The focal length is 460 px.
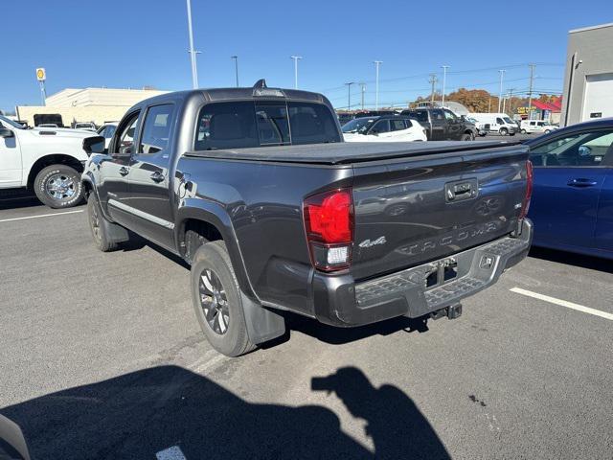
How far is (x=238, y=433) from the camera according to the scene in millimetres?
2635

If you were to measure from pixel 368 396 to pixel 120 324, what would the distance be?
2.40 m

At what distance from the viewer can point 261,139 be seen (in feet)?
14.3

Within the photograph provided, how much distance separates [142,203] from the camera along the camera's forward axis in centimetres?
451

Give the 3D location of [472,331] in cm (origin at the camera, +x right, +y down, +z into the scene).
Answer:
(137, 83, 378)

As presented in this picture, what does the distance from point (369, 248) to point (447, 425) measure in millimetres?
1132

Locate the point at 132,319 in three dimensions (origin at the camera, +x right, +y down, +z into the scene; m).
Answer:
(-1.60, 0.83, 4.22)

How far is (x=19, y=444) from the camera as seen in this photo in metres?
1.73

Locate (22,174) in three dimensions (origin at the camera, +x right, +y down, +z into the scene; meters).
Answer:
(-5.82, -1.13, 9.38)

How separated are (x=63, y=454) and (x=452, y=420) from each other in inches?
86.5

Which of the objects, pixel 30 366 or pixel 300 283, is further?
pixel 30 366

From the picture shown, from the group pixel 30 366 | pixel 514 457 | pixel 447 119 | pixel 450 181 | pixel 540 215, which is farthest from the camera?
pixel 447 119

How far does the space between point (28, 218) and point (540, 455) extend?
31.5 ft

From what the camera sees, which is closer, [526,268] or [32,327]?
[32,327]

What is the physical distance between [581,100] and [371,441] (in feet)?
94.1

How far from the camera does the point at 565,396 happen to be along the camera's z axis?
9.48ft

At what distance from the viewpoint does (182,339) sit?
3799mm

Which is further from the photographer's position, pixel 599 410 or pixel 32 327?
pixel 32 327

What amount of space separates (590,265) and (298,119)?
146 inches

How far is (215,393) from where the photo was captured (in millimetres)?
3027

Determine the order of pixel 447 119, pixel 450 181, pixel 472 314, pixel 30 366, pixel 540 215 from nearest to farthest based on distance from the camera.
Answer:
pixel 450 181
pixel 30 366
pixel 472 314
pixel 540 215
pixel 447 119

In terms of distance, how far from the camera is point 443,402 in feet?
9.37

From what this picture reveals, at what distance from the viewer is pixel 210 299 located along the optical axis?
11.7 ft
